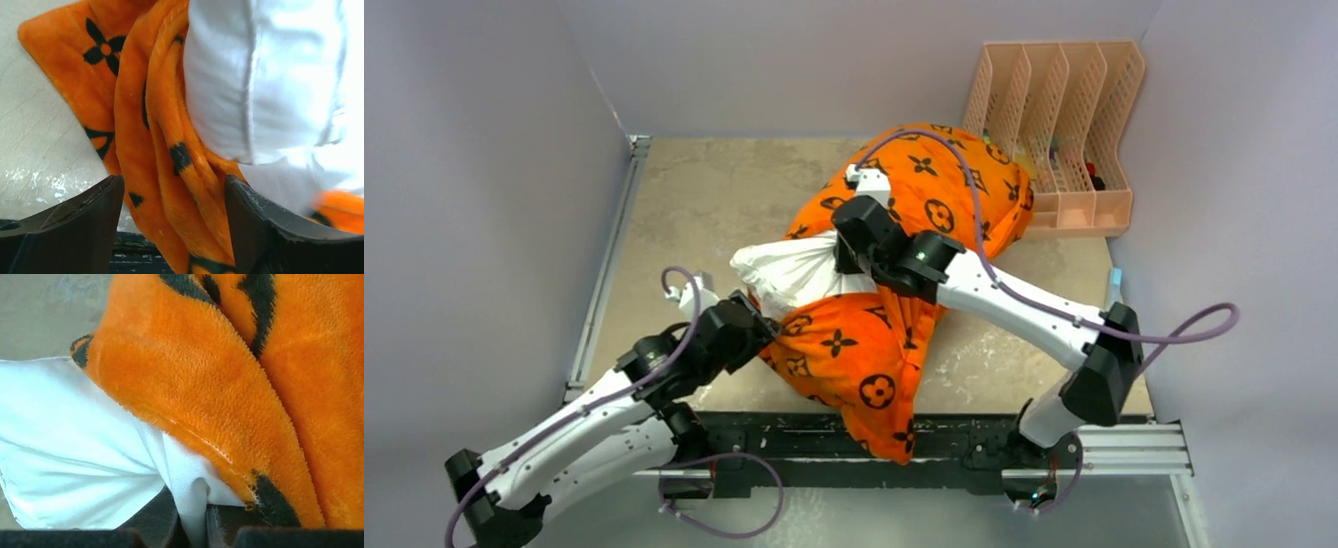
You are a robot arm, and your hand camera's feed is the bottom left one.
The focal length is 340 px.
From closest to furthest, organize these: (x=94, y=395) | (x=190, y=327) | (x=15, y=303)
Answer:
(x=190, y=327) → (x=94, y=395) → (x=15, y=303)

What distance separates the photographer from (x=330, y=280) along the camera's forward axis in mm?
127

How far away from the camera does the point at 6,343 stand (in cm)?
47.4

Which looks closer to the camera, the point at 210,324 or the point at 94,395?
the point at 210,324

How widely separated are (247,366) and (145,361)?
3.1cm

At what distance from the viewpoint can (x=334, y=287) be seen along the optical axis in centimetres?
12.7

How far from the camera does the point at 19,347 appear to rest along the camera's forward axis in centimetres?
46.4

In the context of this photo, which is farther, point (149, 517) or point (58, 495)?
point (58, 495)

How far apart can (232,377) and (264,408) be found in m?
0.013

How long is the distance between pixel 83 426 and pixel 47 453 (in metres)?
0.024

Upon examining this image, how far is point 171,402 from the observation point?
9.5 cm

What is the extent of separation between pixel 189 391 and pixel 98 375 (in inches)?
1.24

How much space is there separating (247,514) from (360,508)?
0.157 ft

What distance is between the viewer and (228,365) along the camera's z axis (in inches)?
3.99

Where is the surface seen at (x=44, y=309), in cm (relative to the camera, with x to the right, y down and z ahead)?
(-17.6, -13.0, 45.6)

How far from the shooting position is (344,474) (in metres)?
0.109

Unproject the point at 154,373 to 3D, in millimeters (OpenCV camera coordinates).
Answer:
(-8, -11, 101)

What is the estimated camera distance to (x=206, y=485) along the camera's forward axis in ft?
0.302

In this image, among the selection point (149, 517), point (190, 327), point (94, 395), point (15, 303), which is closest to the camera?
point (149, 517)

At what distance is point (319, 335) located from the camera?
0.124 metres

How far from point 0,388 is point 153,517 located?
0.135 m

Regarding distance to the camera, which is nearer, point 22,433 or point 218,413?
point 218,413

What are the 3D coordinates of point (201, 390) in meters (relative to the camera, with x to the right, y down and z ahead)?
(0.006, -0.006, 0.097)
